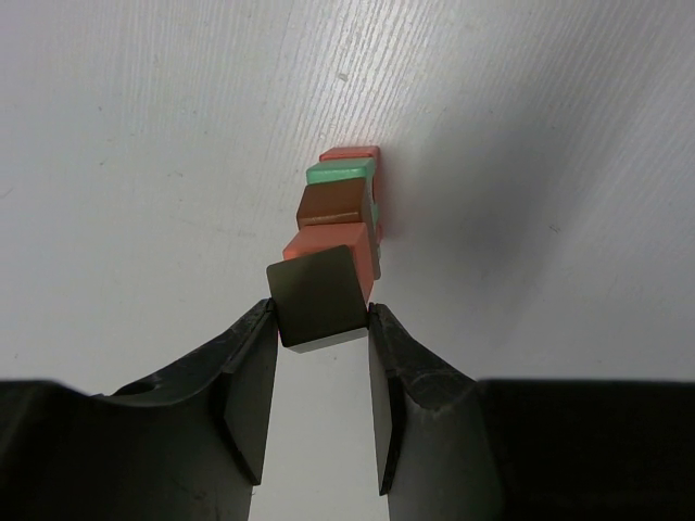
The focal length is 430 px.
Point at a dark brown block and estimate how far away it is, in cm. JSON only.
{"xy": [315, 288], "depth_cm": 14.0}
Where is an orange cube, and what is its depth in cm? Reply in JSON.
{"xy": [319, 238], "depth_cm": 17.4}
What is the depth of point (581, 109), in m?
0.226
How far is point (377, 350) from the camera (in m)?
0.112
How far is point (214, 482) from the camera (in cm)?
7.5
